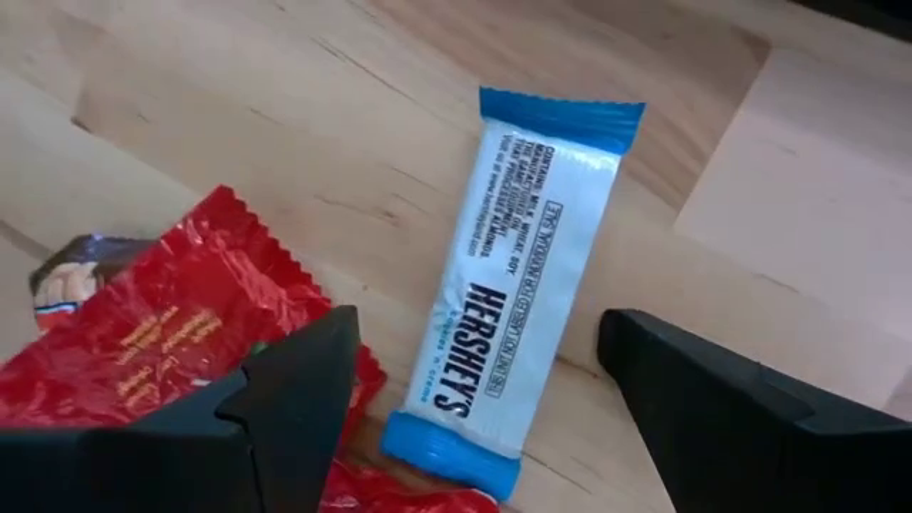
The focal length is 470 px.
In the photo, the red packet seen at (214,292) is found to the left of the gripper.
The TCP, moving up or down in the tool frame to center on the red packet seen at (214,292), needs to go 0.008 m up.
